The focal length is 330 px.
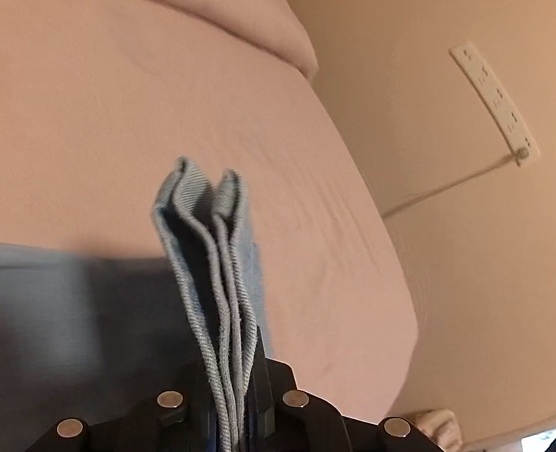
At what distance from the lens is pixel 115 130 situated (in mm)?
253

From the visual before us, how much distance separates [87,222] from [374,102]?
971mm

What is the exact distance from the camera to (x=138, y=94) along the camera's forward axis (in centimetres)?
29.5

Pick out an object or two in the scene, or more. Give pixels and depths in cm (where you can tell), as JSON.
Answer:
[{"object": "pants", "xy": [211, 232]}, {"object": "white power strip", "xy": [493, 98], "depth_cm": 77.1}, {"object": "pink bed", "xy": [77, 98], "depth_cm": 23.3}]

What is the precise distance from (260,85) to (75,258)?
449mm

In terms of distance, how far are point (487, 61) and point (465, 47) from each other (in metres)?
0.083

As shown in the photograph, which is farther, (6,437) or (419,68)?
(419,68)

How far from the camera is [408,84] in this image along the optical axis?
90.7cm

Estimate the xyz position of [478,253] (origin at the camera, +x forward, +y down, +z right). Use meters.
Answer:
(0.877, 0.072, 0.617)

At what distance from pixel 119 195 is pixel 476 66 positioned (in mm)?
1022

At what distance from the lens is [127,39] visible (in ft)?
1.037

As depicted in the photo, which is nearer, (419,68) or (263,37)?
(263,37)

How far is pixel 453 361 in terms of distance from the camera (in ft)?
3.078

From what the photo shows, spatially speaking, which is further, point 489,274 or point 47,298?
point 489,274

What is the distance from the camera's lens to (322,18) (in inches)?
40.43

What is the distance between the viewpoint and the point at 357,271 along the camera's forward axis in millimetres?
517

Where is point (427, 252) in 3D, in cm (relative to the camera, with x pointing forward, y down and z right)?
(96.6, 7.6, 47.4)

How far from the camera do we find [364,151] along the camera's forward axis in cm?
101.1
